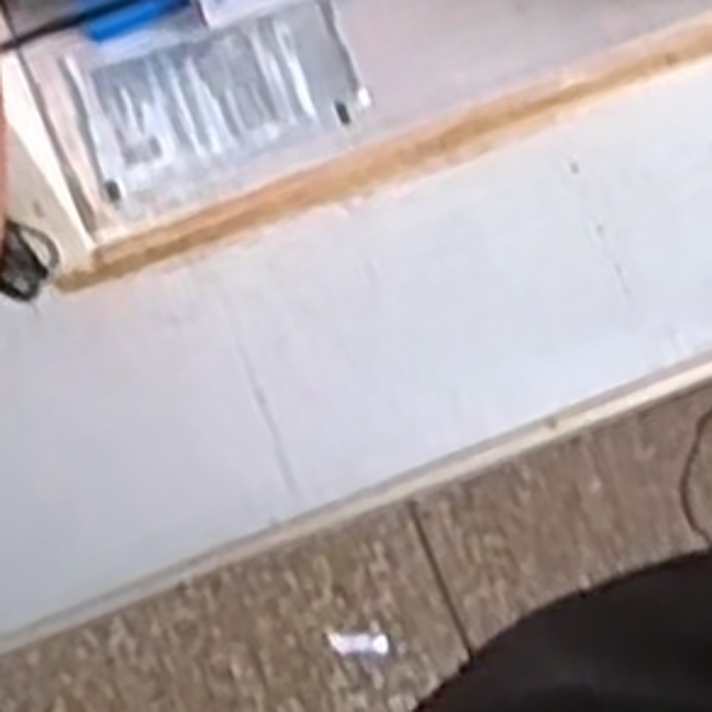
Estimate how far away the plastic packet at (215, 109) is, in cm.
65.4
